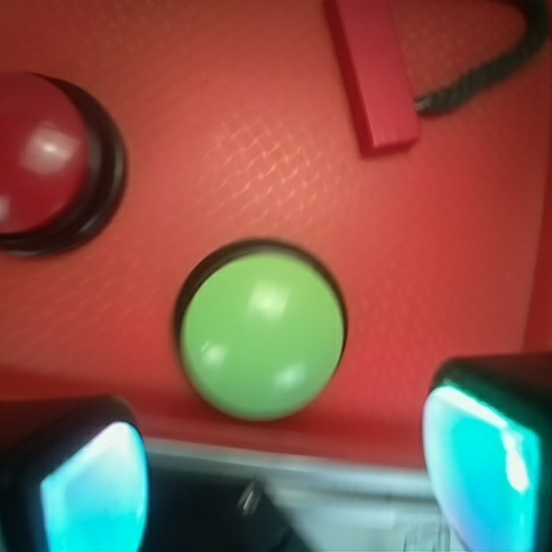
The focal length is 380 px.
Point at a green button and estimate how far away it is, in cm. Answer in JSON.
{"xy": [263, 328], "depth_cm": 16.4}
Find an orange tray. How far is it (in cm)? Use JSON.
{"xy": [447, 238], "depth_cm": 20.9}
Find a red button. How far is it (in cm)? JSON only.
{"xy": [15, 146], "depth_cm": 15.2}
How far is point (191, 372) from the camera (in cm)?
16.3
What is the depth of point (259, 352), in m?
0.163
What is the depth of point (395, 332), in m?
0.206
